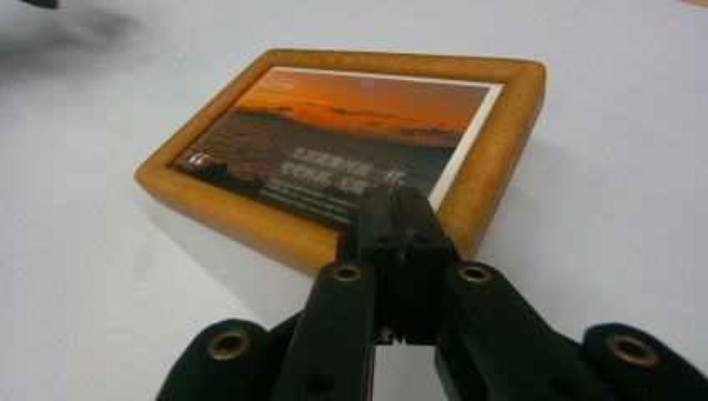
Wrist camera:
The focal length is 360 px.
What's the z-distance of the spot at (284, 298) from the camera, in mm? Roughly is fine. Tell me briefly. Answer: Around 165mm.
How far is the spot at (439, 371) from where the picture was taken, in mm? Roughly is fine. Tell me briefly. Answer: Close to 77mm.
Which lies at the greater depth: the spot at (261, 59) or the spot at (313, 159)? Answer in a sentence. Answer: The spot at (261, 59) sits farther back.
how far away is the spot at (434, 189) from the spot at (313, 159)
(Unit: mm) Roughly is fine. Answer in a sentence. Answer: I'd say 61mm.
